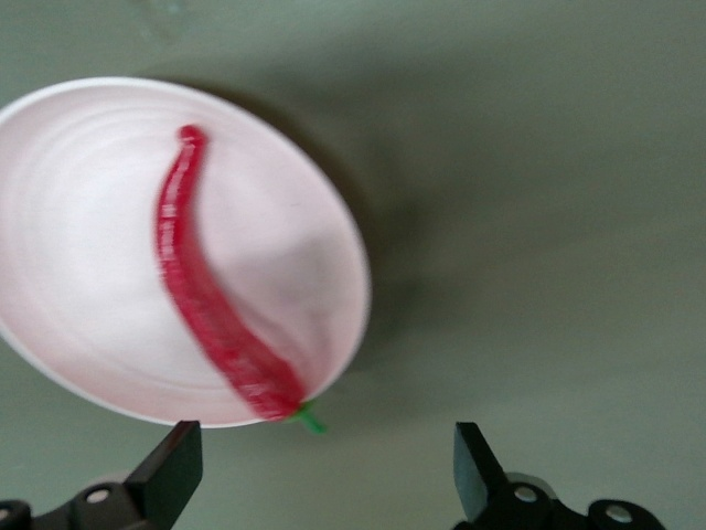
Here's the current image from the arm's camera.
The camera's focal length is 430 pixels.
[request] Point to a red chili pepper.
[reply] (x=204, y=298)
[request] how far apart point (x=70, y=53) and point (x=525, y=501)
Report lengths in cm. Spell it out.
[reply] Twenty-four centimetres.
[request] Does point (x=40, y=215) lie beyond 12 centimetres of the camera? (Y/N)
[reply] Y.
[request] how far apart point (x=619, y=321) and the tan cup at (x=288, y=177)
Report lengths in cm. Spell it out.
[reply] Tan cup not found.
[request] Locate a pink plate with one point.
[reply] (x=88, y=210)
